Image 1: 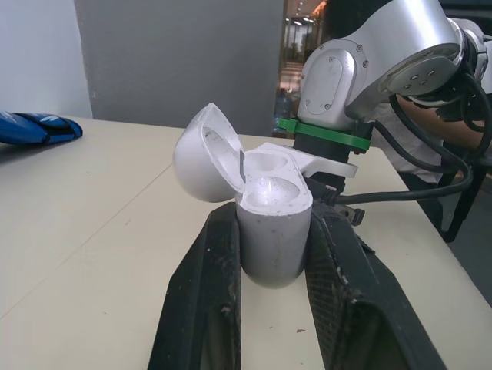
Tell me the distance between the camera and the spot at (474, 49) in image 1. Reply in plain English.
The photo places the spot at (474, 49) in image 1 at a depth of 9.3 inches.
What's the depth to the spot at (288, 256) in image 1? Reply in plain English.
The camera sees the spot at (288, 256) in image 1 at a depth of 3.1 inches.
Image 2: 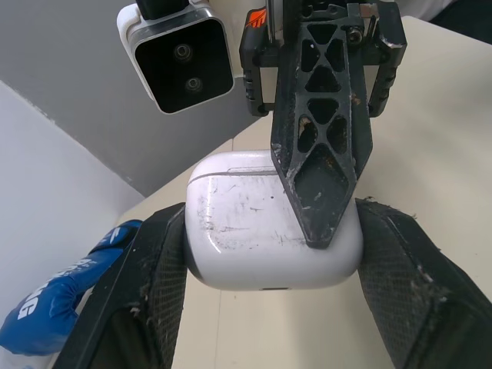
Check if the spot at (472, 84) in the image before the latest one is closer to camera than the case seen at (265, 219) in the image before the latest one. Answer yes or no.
no
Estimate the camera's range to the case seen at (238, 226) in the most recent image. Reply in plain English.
The case seen at (238, 226) in the most recent image sits 3.3 inches from the camera.
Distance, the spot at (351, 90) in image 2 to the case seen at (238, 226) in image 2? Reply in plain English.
Taking depth into account, the spot at (351, 90) in image 2 and the case seen at (238, 226) in image 2 are 2.1 inches apart.
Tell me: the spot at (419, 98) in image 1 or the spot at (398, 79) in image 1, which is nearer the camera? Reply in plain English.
Of the spot at (419, 98) in image 1 and the spot at (398, 79) in image 1, the one in front from the camera's view is the spot at (398, 79) in image 1.
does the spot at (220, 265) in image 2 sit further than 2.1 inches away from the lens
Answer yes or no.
yes
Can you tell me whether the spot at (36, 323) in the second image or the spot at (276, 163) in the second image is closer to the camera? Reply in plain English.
Weighing the spot at (36, 323) in the second image against the spot at (276, 163) in the second image for camera distance, the nearer is the spot at (276, 163) in the second image.
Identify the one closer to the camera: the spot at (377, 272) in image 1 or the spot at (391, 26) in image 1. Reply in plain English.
Of the spot at (377, 272) in image 1 and the spot at (391, 26) in image 1, the lower depth value goes to the spot at (377, 272) in image 1.
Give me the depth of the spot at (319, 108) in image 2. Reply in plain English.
From where the picture was taken, the spot at (319, 108) in image 2 is about 3.4 inches away.
